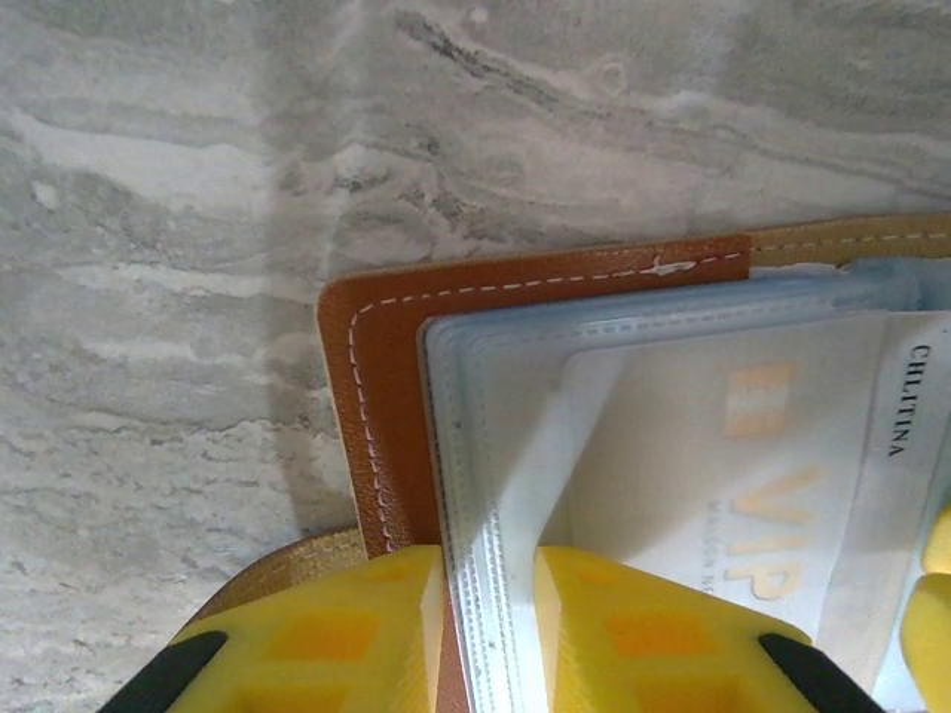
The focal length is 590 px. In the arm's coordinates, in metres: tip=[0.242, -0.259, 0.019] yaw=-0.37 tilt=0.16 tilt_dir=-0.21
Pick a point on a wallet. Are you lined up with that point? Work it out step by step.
Wallet: pixel (381, 320)
Where the gripper would land: (491, 576)
Gap right in the image ≈ -0.014 m
Gap up in the image ≈ 0.044 m
Image right, in the arm's axes = (cos(yaw), sin(yaw)) = (cos(-0.37), sin(-0.37)) = (0.932, -0.362)
Image up, in the arm's axes = (-sin(yaw), cos(yaw)) = (0.362, 0.932)
Move = gap right × image right + gap up × image up = -0.014 × (0.932, -0.362) + 0.044 × (0.362, 0.932) = (0.003, 0.046) m
Target = tip + move = (0.242, -0.259) + (0.003, 0.046) = (0.245, -0.213) m
Length of the move = √(0.003² + 0.046²) = 0.046 m
Lined up (within 0.02 m)? 0.046 ≥ 0.02, so no
